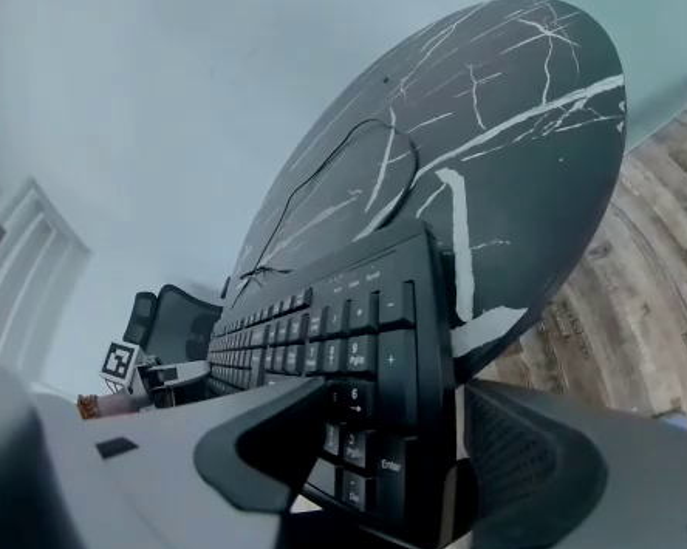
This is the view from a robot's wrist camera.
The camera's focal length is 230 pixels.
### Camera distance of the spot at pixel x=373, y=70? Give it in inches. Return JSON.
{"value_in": 17.5}

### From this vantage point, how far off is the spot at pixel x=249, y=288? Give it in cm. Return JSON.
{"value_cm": 39.5}

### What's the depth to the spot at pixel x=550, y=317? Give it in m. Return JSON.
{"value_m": 0.563}

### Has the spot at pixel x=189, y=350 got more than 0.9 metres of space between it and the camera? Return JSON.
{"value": true}

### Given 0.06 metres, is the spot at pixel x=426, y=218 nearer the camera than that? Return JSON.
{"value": false}

